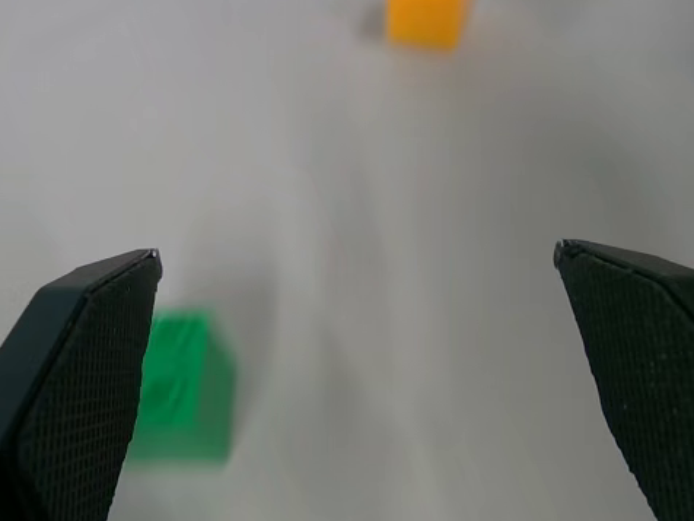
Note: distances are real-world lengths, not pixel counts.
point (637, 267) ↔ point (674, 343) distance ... 0.5 inches.
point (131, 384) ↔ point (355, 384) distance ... 4.1 inches.
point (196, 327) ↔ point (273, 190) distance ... 3.5 inches.
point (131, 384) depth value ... 3.3 inches.
